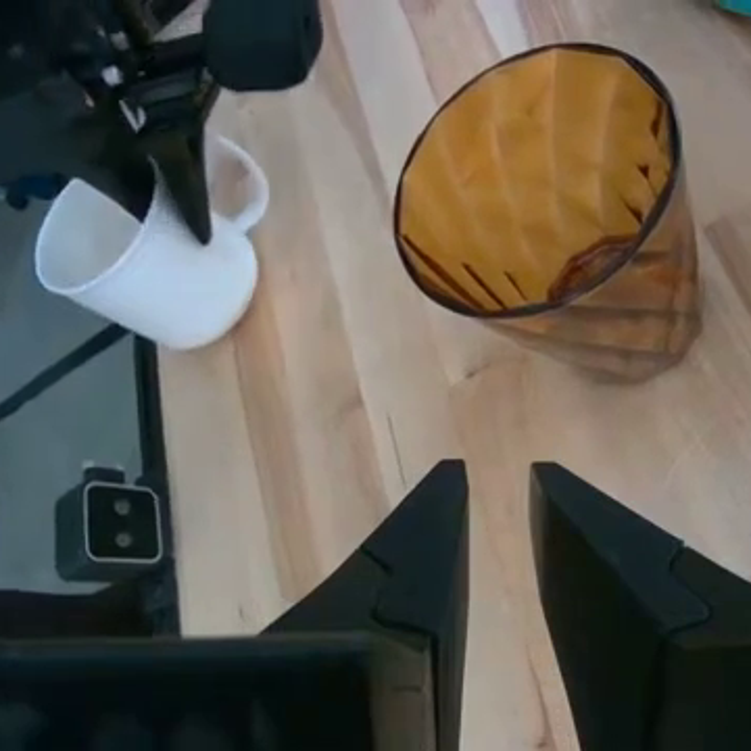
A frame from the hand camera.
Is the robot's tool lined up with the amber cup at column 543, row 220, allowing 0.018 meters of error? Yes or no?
No
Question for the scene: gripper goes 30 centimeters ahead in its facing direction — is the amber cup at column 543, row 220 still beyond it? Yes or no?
No
